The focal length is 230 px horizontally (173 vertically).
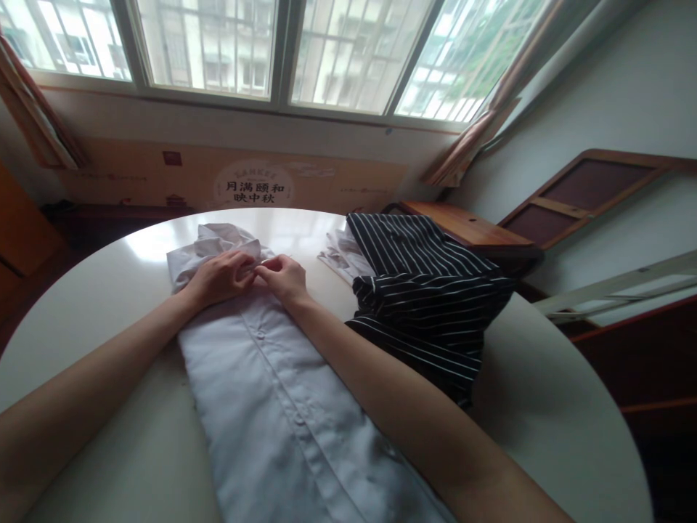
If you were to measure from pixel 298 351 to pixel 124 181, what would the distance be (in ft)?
5.450

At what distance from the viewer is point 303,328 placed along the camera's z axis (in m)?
0.292

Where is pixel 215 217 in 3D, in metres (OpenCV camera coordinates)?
(-1.090, -0.499, 1.712)

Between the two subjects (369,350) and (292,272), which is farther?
(292,272)

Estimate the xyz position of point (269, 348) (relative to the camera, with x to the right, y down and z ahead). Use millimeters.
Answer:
(-90, 136, 255)

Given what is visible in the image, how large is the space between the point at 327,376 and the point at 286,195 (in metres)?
1.544

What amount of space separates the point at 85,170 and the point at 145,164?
1.073ft

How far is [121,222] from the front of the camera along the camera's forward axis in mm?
1157

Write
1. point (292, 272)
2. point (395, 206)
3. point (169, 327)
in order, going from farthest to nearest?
1. point (395, 206)
2. point (292, 272)
3. point (169, 327)

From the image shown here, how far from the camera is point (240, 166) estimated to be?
4.203 feet

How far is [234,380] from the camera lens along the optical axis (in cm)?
21.1

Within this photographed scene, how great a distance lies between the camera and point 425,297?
31.7cm

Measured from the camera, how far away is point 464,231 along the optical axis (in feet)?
4.998

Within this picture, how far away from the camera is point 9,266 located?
1.984ft

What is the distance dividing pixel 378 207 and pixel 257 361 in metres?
1.790

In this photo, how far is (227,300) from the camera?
0.939 feet

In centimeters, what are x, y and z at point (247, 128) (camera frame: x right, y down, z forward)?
(-53.4, -96.7, 115.7)

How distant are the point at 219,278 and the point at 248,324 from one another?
0.291ft

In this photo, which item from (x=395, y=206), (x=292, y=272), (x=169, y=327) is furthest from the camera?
(x=395, y=206)

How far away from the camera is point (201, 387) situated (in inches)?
7.64

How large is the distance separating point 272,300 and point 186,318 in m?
0.119

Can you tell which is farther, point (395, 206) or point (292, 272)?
point (395, 206)
